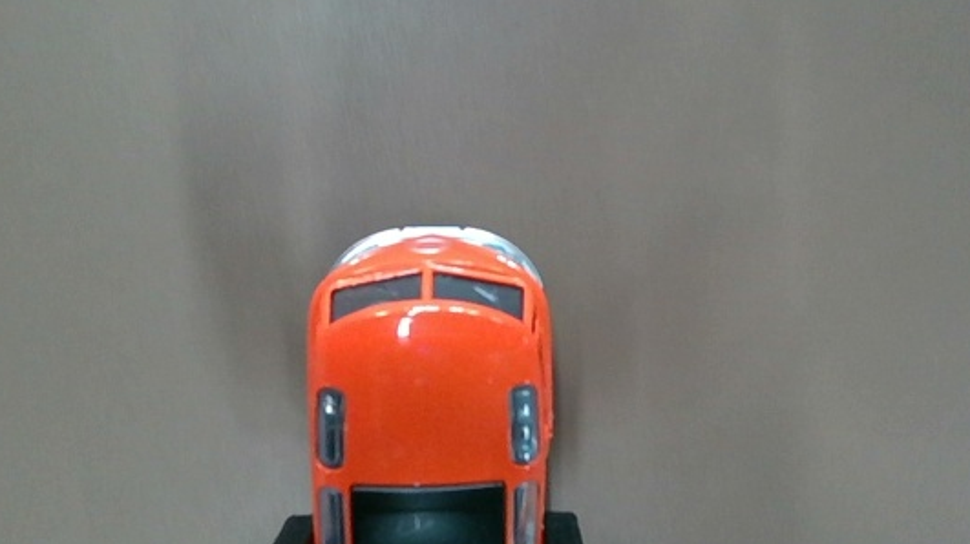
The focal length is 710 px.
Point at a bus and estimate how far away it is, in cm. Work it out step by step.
Location: (428, 316)
Opposite edges: (313, 470), (547, 470)
Size in pixels = 547 − 313 = 234 px
Physical size ≈ 4.3 cm
Distance = focal length × physical size ÷ size in pixels = 710 × 4.3 ÷ 234 = 13.0 cm
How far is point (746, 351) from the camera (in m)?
0.171
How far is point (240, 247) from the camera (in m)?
0.163
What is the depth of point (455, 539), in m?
0.130
